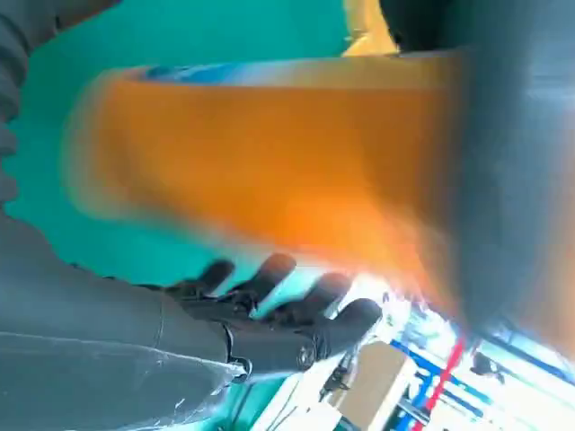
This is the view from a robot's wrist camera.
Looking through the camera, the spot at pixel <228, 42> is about 0.334 m away.
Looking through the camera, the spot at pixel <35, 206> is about 0.263 m away.
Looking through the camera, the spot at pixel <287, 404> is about 0.773 m away.
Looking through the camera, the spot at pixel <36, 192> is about 0.260 m away.
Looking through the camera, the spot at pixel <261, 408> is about 0.690 m away.
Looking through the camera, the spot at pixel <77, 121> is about 0.262 m away.
